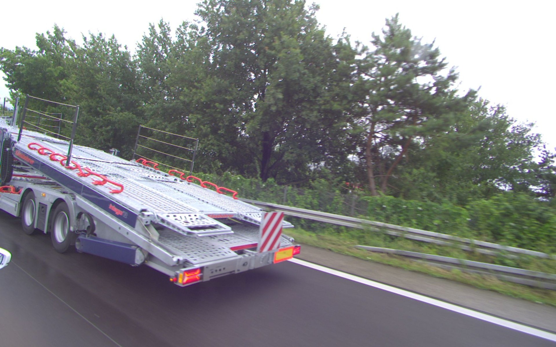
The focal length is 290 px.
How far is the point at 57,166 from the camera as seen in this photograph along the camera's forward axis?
14.9 ft

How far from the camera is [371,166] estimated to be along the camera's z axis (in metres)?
12.2

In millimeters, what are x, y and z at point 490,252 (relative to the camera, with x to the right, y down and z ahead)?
(5416, 1750, 7314)

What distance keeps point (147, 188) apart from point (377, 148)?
1105 centimetres

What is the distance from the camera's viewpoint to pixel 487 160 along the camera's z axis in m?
21.4

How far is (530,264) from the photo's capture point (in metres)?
6.91

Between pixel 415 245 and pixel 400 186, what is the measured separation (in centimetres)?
521

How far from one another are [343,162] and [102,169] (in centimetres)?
1134

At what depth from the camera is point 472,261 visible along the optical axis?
6.87 m

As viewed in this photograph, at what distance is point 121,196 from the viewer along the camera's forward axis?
12.1 feet

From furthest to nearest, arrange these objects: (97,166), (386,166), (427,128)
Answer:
(386,166) → (427,128) → (97,166)

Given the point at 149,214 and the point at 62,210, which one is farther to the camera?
the point at 62,210

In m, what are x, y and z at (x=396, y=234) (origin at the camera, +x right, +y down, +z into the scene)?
(3.52, 1.53, 8.56)

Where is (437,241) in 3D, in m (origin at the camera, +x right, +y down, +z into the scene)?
(4.44, 1.63, 8.03)

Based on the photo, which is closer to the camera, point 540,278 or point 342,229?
point 540,278

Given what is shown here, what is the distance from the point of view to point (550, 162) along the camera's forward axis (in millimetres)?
26295

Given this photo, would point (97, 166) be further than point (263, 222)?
Yes

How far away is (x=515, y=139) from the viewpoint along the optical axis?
21536mm

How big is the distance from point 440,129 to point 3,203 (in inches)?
469

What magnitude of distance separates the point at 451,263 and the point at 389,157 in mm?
7806

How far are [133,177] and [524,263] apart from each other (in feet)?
29.9

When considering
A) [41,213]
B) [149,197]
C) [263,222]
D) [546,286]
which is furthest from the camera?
[546,286]

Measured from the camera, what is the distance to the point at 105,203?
3778mm
